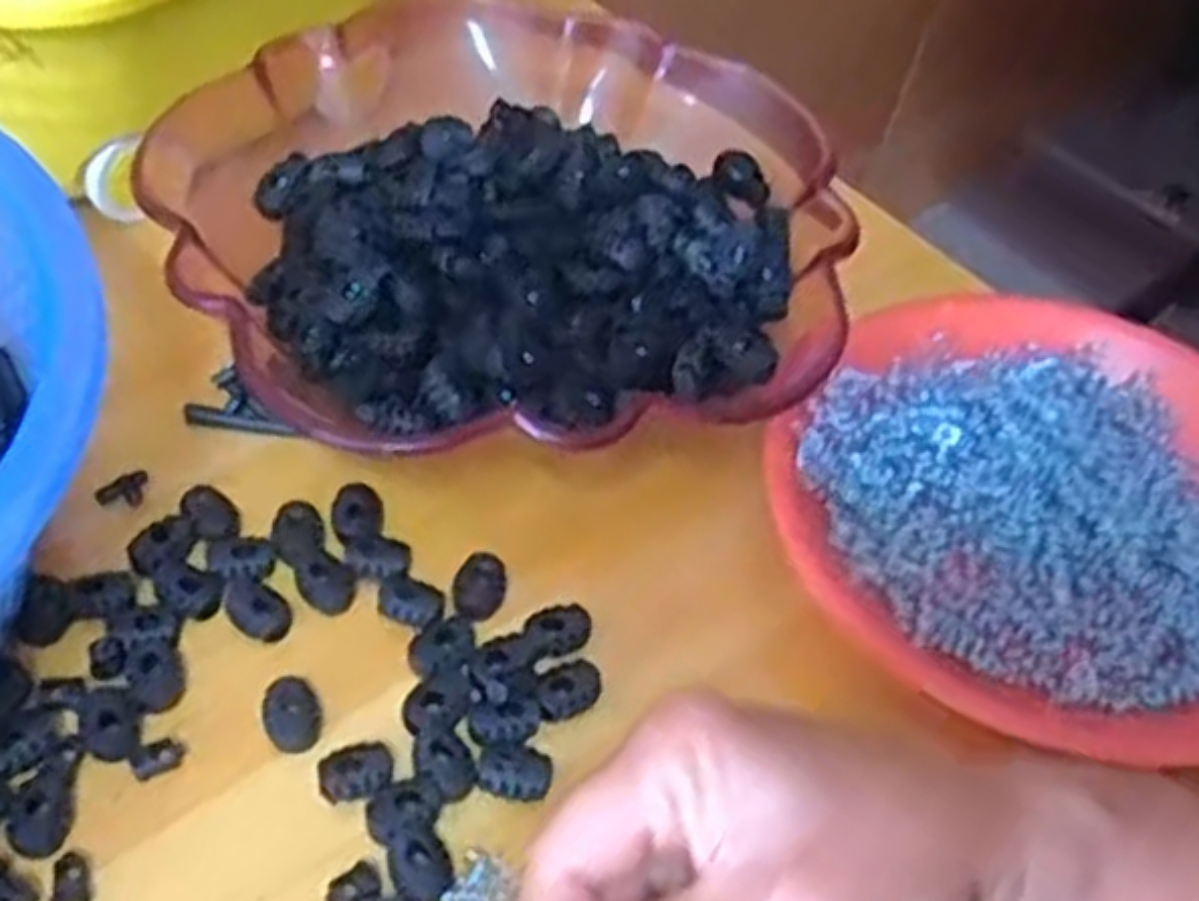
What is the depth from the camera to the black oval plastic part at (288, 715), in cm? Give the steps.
Edge pixels: (292, 675), (292, 755)
Actual size across the view: about 2.4 cm
Apparent size = 755 - 675 = 80 px
Focal length: about 1330 px
Distance from the camera = focal length * actual size / apparent size = 1330 * 2.4 / 80 = 39.9 cm
